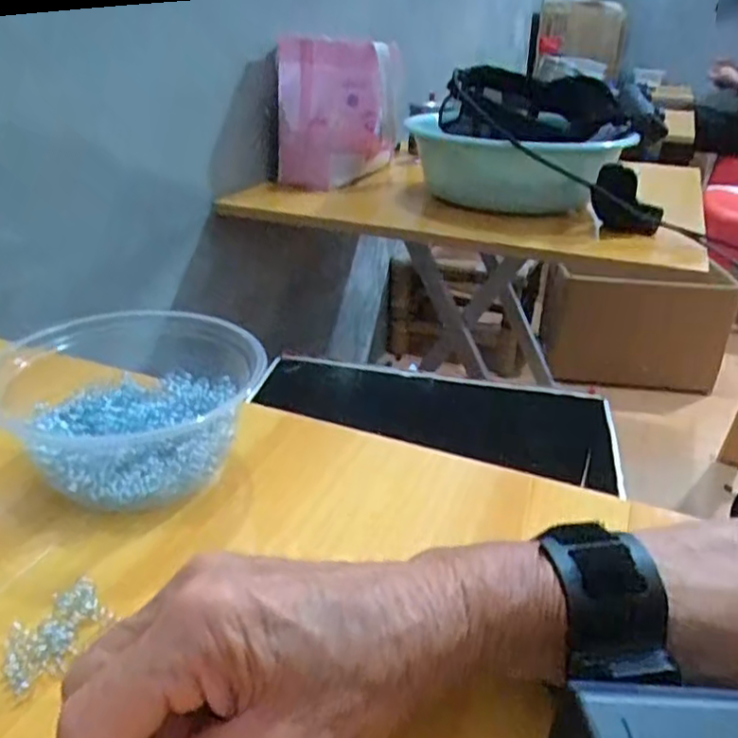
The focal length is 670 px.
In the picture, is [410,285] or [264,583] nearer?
[264,583]

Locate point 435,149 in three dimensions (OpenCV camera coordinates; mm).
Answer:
(86, -283, 867)

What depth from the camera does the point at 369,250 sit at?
1431 millimetres

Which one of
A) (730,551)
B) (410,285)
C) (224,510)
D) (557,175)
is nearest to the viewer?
(730,551)

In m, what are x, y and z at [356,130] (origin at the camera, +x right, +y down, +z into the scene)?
(-0.018, -0.342, 0.958)

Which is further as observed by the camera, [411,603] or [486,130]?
[486,130]

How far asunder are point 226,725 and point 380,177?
2.972 feet

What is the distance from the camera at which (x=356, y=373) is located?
78.9 cm

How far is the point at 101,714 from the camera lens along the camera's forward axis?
0.180 m

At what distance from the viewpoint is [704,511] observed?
4.040 feet

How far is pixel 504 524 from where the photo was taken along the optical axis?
37.3 centimetres

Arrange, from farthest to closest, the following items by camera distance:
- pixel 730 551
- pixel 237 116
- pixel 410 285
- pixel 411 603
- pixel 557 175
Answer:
pixel 410 285 → pixel 237 116 → pixel 557 175 → pixel 730 551 → pixel 411 603

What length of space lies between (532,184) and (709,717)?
2.313ft

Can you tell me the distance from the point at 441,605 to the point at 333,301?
122.4cm

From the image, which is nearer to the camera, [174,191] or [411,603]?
[411,603]

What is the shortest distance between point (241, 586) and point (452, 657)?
6.8cm

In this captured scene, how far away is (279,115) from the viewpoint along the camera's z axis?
0.958m

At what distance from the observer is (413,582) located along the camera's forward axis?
0.217 meters

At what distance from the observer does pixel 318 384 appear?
2.685 feet

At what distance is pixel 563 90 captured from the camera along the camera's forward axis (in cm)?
95.4

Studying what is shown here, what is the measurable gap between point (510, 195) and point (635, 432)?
2.456ft

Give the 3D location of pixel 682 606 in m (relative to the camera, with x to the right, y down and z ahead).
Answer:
(0.108, 0.082, 0.231)
